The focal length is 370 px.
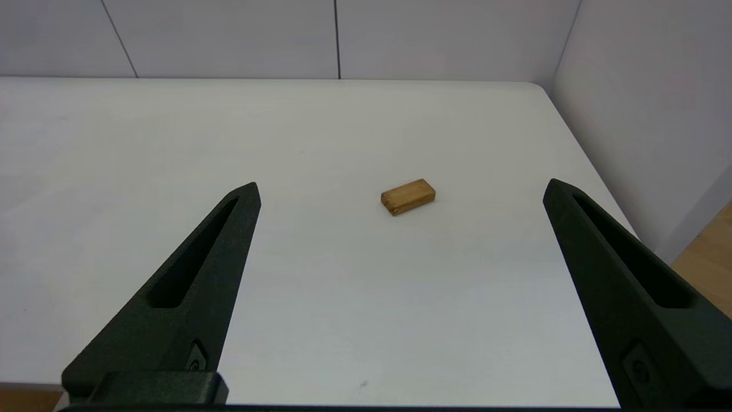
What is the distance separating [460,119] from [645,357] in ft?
1.85

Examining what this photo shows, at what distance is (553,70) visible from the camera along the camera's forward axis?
686mm

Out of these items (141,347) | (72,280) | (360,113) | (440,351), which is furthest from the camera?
(360,113)

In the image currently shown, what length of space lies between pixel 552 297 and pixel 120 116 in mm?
702

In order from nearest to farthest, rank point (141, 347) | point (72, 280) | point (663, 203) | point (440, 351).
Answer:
point (141, 347), point (440, 351), point (72, 280), point (663, 203)

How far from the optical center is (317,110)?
0.63 meters

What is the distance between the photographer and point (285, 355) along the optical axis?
313 millimetres

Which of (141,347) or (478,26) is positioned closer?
(141,347)

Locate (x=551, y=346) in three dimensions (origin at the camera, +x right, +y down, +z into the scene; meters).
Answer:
(0.159, 0.119, 0.316)

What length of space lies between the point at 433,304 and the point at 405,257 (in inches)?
2.41

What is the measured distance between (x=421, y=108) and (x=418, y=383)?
1.522ft

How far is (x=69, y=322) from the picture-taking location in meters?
0.34

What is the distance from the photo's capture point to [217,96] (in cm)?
67.7

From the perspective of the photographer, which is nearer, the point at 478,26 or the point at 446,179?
the point at 446,179

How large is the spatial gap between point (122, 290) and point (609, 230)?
414mm

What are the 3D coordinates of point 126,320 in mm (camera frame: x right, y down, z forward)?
(-48, 22, 74)

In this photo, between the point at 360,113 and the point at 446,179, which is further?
the point at 360,113

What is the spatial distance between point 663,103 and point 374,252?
1.264 ft

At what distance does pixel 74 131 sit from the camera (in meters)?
0.59

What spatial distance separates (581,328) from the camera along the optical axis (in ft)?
1.08

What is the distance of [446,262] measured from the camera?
15.15 inches

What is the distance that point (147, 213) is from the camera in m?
0.45

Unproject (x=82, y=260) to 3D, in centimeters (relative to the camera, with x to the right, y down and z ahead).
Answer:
(-30.5, 5.5, 39.3)
